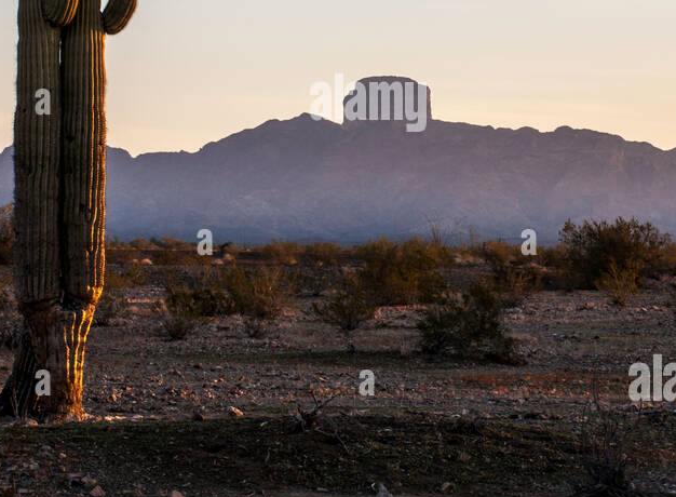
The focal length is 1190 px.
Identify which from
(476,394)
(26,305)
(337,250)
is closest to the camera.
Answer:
(26,305)

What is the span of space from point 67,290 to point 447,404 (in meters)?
4.59

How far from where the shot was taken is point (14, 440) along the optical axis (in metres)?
10.4

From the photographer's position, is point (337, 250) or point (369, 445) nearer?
point (369, 445)

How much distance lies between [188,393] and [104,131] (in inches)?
145

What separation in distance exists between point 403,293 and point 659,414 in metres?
13.1

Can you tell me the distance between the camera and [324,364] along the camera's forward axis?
17.9 meters

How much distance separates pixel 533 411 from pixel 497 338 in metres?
5.28

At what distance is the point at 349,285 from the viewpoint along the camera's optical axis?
1002 inches

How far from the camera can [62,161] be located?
1255 centimetres

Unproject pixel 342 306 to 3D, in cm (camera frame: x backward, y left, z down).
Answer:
(-2098, -9, 100)

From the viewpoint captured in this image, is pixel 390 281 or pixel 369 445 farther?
pixel 390 281

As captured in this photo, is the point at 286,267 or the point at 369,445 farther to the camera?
the point at 286,267

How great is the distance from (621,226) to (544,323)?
11.1m

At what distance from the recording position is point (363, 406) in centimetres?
1361

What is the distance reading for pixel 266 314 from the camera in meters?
23.0

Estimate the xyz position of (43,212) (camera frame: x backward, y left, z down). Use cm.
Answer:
(-1231, 303, -38)

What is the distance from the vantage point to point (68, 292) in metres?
12.6

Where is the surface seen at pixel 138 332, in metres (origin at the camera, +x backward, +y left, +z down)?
(-21.88, 3.62, 1.51)

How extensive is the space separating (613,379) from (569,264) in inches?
766

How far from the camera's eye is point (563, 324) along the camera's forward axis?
2428 cm

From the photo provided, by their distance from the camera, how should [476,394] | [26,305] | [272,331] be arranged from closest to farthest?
1. [26,305]
2. [476,394]
3. [272,331]

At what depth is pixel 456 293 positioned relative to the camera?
27328 millimetres
